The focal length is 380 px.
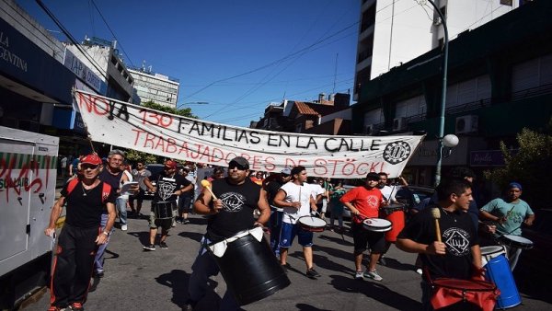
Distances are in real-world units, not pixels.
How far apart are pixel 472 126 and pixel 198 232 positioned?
13.1 metres

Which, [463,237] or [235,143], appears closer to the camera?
[463,237]

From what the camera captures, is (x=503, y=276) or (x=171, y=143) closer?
(x=503, y=276)

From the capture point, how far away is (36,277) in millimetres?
4422

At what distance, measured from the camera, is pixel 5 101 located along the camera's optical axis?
14.4m

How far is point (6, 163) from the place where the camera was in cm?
354

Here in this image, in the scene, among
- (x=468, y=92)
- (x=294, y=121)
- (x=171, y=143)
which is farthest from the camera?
(x=294, y=121)

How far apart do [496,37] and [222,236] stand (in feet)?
55.5

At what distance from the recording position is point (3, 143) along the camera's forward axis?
3451 millimetres

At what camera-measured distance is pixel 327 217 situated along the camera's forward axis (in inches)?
631

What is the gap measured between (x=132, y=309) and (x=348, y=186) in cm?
1208

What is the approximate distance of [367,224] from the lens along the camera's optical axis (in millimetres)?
5770

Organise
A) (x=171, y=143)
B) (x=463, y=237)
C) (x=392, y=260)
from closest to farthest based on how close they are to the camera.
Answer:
(x=463, y=237) → (x=171, y=143) → (x=392, y=260)

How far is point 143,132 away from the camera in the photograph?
6523 millimetres

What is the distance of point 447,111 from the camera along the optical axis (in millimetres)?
19203

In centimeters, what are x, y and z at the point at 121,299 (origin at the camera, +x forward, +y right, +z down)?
(451, -185, 173)

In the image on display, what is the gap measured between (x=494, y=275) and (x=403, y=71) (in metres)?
21.2

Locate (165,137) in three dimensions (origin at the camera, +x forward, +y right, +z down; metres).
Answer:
(6.60, -1.95, -0.32)

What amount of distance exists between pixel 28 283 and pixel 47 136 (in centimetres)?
168

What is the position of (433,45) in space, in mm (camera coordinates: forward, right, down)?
(29938, 12594, -8775)

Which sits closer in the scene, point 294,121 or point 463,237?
point 463,237

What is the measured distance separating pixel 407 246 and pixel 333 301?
218 cm

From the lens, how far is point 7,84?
1290 cm
